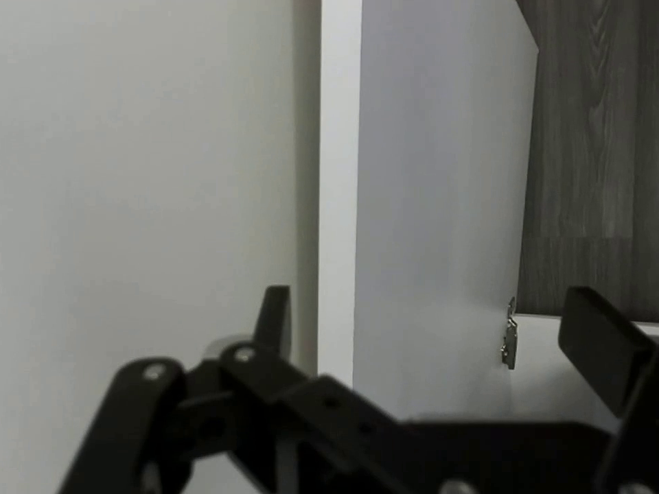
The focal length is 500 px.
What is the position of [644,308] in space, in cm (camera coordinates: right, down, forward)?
(58.8, 11.5, 94.0)

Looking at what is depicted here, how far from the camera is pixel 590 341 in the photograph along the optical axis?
0.465 ft

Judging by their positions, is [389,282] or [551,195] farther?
[551,195]

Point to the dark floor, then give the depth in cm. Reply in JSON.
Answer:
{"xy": [600, 138], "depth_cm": 93.9}

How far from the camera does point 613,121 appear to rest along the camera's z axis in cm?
92.6

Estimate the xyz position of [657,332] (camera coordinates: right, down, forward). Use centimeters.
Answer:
(54.1, 14.1, 83.0)

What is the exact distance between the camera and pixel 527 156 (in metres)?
0.963

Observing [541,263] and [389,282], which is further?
[541,263]

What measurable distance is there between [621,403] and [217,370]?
0.102 metres

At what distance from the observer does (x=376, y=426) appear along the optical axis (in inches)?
3.36

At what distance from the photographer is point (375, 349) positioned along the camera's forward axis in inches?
10.29

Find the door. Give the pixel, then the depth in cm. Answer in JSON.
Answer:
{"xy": [337, 206], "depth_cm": 22.5}

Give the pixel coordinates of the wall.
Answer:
(93,172)

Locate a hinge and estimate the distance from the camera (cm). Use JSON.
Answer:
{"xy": [510, 335], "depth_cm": 85.6}

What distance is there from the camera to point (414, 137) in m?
0.299

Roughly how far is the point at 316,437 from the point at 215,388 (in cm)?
3.7

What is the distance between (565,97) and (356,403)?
1.023m

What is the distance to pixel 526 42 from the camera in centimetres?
77.2

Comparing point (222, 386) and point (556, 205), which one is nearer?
point (222, 386)

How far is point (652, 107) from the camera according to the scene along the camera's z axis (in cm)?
89.6

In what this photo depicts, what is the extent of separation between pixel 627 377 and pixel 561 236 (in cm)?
95.2
